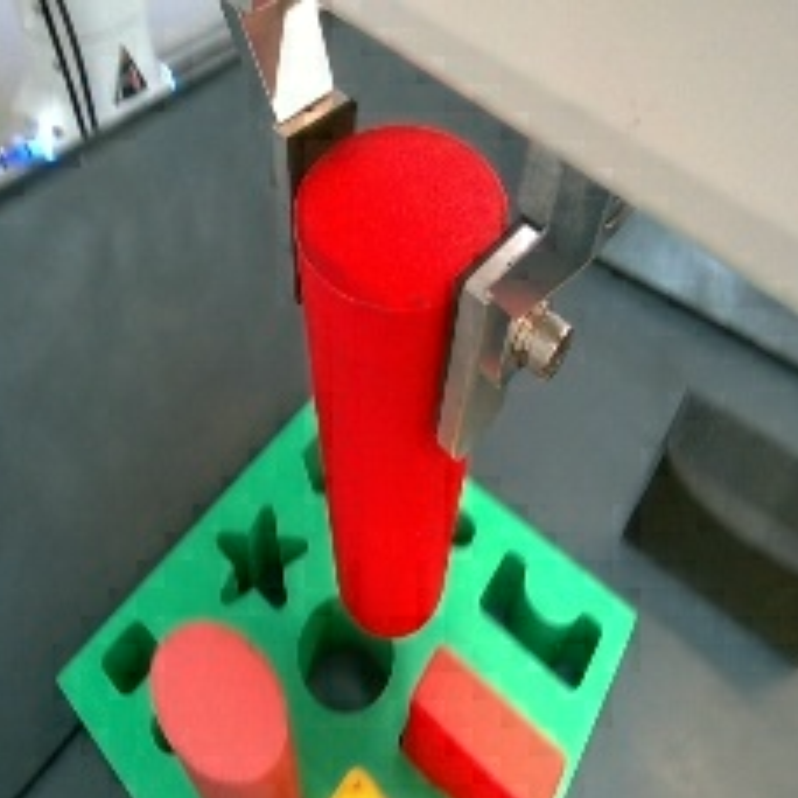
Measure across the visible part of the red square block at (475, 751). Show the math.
Real size ≈ 4.8 cm
Edges: (442, 786), (516, 711)
Size in pixels = √((516 - 442)² + (786 - 711)²) = 105 px
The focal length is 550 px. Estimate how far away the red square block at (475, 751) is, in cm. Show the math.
Distance from the camera = focal length × real size / size in pixels = 550 × 4.8 / 105 = 25.1 cm
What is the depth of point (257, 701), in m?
0.18
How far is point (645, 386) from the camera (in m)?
0.47
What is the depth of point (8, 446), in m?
0.31
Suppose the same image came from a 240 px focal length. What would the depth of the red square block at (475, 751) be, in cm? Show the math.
Distance from the camera = focal length × real size / size in pixels = 240 × 4.8 / 105 = 11.0 cm
